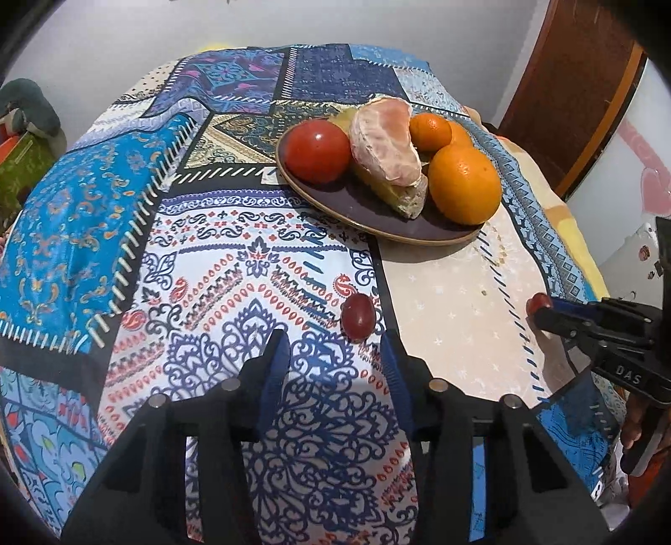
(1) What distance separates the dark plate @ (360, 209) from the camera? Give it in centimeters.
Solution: 18.3
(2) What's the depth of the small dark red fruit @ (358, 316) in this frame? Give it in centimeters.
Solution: 13.4
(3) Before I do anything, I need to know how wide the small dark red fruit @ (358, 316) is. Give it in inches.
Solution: 0.8
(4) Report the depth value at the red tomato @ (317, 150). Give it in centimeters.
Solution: 16.2
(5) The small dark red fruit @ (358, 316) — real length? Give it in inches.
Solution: 1.1
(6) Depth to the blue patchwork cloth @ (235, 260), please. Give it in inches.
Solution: 6.1
